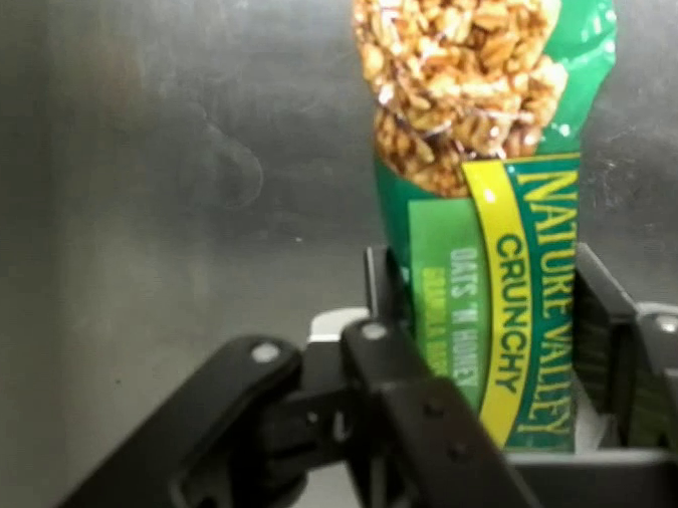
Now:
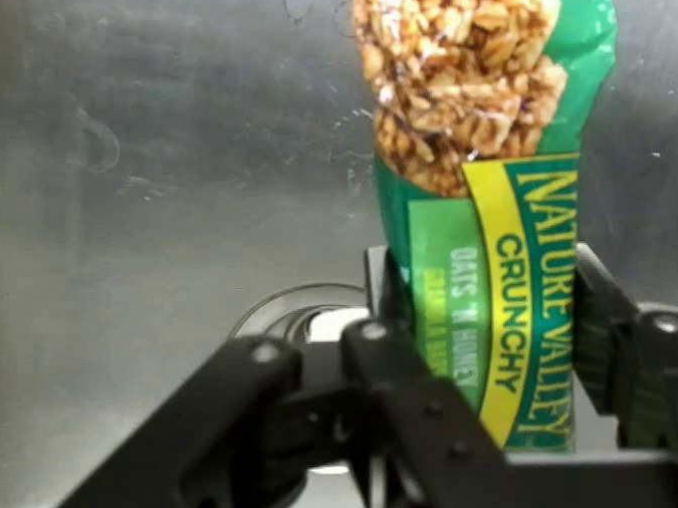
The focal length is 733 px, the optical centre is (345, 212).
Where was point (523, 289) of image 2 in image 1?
moved
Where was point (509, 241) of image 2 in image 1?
moved
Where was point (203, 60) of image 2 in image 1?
hidden
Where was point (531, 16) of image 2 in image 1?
moved
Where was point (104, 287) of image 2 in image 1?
hidden
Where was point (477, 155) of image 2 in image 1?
moved
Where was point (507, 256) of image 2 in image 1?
moved
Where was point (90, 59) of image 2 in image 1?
[226, 57]
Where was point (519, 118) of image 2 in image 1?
moved
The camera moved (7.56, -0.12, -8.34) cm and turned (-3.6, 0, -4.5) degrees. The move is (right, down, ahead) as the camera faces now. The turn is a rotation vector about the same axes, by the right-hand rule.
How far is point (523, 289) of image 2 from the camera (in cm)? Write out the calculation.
Match in image 1: it moved, so can't triangulate
Estimated depth ≈ 14.6 cm
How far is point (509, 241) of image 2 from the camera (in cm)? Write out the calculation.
Match in image 1: it moved, so can't triangulate
Estimated depth ≈ 14.3 cm
